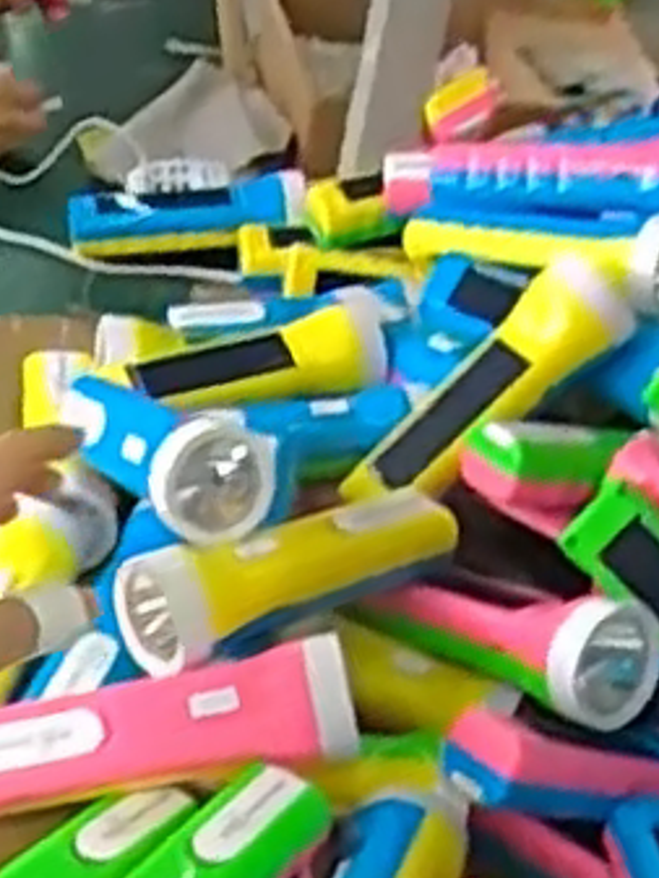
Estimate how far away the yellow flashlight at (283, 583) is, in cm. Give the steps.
Opposite edges: (115, 632), (448, 508)
Actual span ≈ 16.1 cm
Span in the image = √((448 - 115)² + (632 - 508)²) = 355 px
Focal length ≈ 1480 px
Depth = focal length × actual span / span in the image = 1480 × 16.1 / 355 = 67.1 cm
